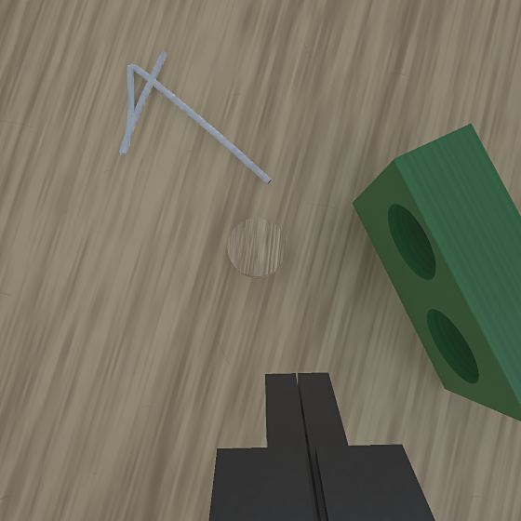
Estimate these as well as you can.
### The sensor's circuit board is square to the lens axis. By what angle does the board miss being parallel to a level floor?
6 deg

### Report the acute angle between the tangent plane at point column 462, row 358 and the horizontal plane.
40 deg

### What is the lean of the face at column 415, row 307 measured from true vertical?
0 deg

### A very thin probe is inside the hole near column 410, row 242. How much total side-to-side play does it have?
4.6cm

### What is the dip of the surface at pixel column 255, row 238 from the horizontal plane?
0 deg

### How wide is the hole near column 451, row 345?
4.7cm

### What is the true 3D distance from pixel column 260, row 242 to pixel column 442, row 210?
11.3cm

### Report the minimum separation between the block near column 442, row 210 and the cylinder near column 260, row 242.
5.6cm

